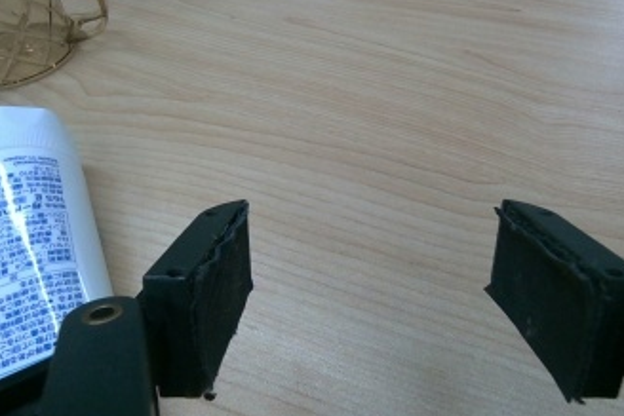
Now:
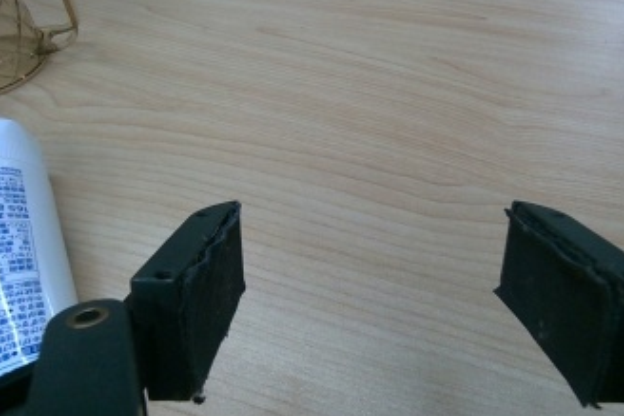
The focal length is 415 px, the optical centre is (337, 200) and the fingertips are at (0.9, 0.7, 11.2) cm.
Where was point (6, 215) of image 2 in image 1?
[44, 205]
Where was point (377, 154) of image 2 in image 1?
[409, 150]
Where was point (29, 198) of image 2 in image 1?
[65, 188]
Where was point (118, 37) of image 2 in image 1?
[147, 25]
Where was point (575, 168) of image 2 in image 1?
[614, 168]
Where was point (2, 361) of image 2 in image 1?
[43, 351]
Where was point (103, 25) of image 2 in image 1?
[132, 14]
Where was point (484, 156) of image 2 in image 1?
[519, 154]
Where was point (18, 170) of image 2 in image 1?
[54, 159]
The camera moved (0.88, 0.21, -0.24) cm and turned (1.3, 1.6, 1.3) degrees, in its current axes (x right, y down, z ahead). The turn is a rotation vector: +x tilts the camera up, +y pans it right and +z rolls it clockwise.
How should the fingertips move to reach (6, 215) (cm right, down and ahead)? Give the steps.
Match in image 1: (44, 205)
Lens distortion: small
Without the rotation = (44, 205) rotated by (-1.3, -1.6, -1.3) degrees = (26, 222)
Shift in x = 26 - 6 = 20 px
Pixels from centre = 26 - 337 = -311 px
Depth = (focal length · move right - pixels from centre · move ahead) / shift = (415 · 0.88 - (-311) · (-0.24)) / 20 = (365.2 - 74.64) / 20 = 290.56 / 20 = 14.5 cm
Right of the camera = (x - centre x) · depth / focal length = (6 - 337) · 14.5 / 415 = -11.6 cm
Down from the camera = (y - centre y) · depth / focal length = (215 - 200) · 14.5 / 415 = 0.5 cm
From the fingertips = (right, down, depth) - fingertips = (-11.6, 0.5, 14.5) - (0.9, 0.7, 11.2) = (-12.5, -0.2, 3.3) cm
Is that point where the fingertips would close? no
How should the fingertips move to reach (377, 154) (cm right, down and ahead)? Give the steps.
Match in image 1: (409, 150)
Lens distortion: small
Without the rotation = (409, 150) rotated by (-1.3, -1.6, -1.3) degrees = (396, 158)
Shift in x = 396 - 377 = 19 px
Pixels from centre = 396 - 337 = 59 px
Depth = (focal length · move right - pixels from centre · move ahead) / shift = (415 · 0.88 - 59 · (-0.24)) / 19 = (365.2 - (-14.16)) / 19 = 379.36 / 19 = 20.0 cm
Right of the camera = (x - centre x) · depth / focal length = (377 - 337) · 20.0 / 415 = 1.9 cm
Down from the camera = (y - centre y) · depth / focal length = (154 - 200) · 20.0 / 415 = -2.2 cm
From the fingertips = (right, down, depth) - fingertips = (1.9, -2.2, 20.0) - (0.9, 0.7, 11.2) = (1.0, -2.9, 8.8) cm
Is that point where the fingertips would close? no
